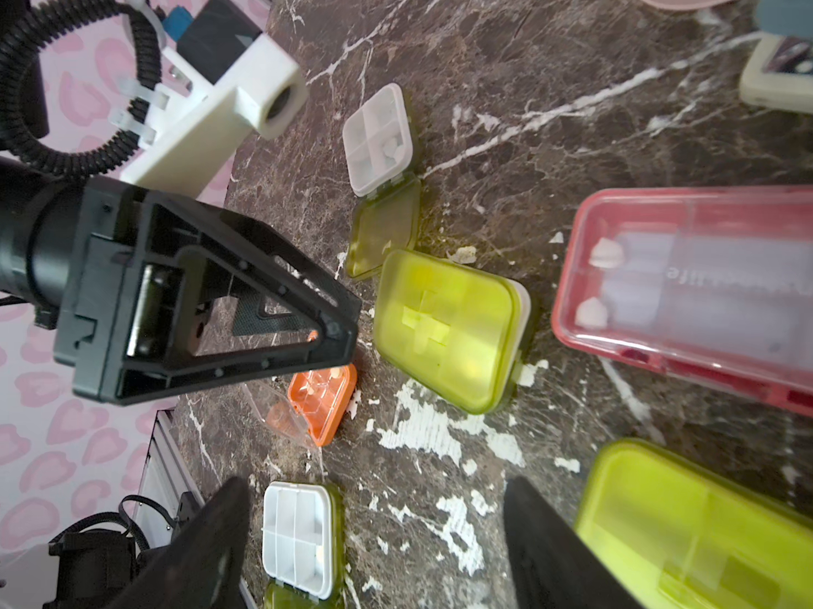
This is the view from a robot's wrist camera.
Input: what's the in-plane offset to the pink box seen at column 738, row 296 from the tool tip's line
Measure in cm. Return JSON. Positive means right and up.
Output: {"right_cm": 12.4, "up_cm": 2.9}
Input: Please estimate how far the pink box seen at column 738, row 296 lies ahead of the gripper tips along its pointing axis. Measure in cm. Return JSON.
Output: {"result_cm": 5.0}
